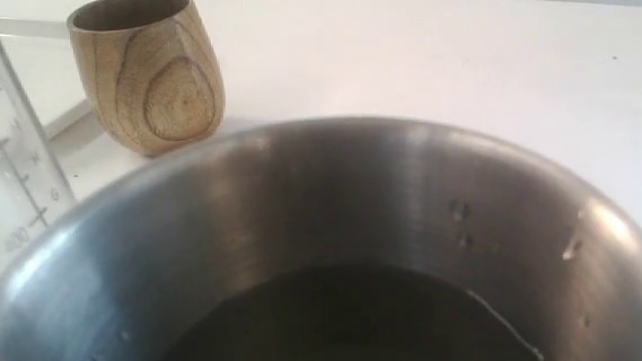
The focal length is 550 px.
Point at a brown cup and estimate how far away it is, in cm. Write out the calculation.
Location: (147, 61)
Edge pixels: (86, 91), (211, 48)
Size in pixels = √((211 - 86)² + (91 - 48)²) = 132 px
Real size ≈ 7.1 cm
Depth = focal length × real size / size in pixels = 550 × 7.1 / 132 = 29.6 cm
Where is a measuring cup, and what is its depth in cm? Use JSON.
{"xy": [36, 194], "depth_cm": 14.3}
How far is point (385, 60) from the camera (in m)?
0.424
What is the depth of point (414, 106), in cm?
36.2
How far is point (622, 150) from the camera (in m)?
0.302
